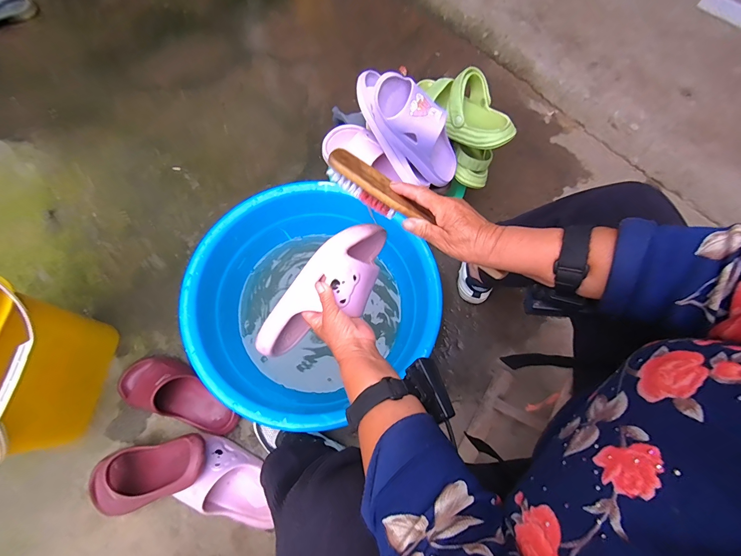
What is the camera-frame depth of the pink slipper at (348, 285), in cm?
47.3
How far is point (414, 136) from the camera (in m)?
0.570
